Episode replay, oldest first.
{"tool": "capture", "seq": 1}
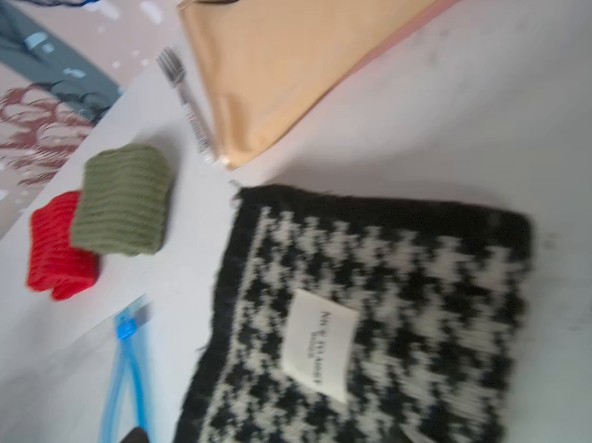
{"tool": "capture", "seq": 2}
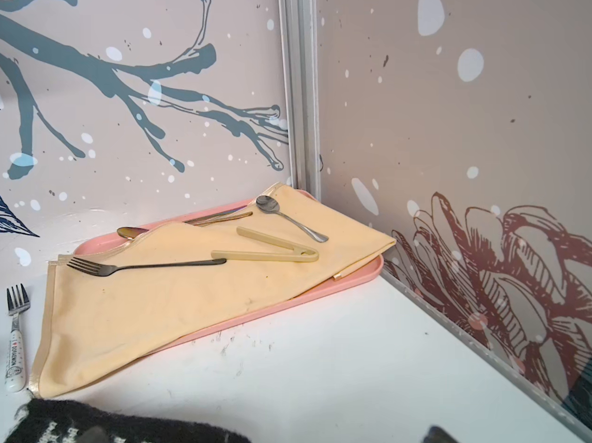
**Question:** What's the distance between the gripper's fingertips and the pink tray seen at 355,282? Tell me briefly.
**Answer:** About 286 millimetres straight-line.

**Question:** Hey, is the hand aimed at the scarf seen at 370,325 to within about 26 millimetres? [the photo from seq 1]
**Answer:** no

